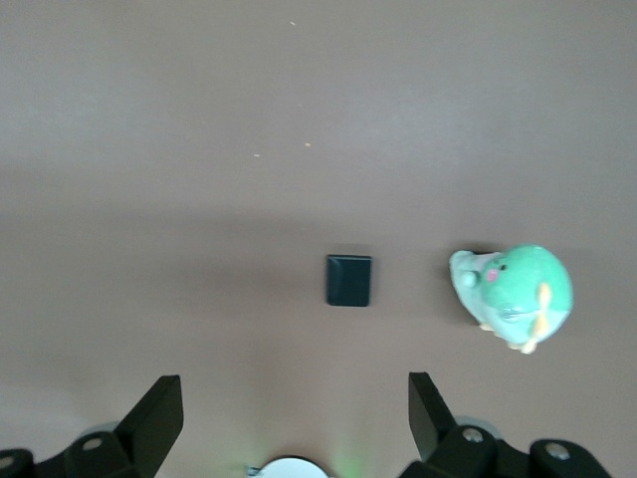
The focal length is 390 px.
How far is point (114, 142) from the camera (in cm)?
62.7
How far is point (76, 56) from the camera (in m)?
0.606
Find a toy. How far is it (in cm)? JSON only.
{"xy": [516, 291], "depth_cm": 45.0}
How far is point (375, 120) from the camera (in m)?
0.590
